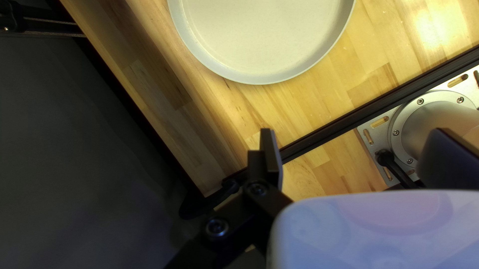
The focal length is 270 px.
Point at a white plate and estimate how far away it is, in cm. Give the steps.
Pixel: (258, 40)
Opposite edges: (183, 42), (335, 42)
Apparent size = 335 - 183 = 152 px
Physical size ≈ 21.2 cm
Depth = focal length * physical size / apparent size = 270 * 21.2 / 152 = 37.7 cm
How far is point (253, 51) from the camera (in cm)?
38.8
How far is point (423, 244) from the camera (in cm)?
6.4
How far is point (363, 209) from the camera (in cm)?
7.4
